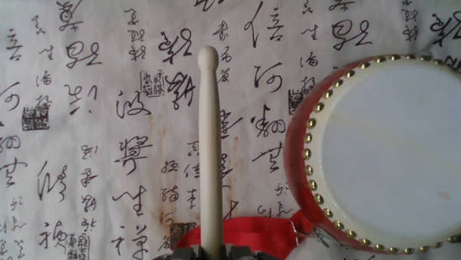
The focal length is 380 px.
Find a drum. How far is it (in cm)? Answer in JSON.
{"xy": [391, 151], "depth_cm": 30.7}
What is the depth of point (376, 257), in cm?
41.4
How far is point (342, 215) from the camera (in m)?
0.310
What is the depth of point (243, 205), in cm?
42.6
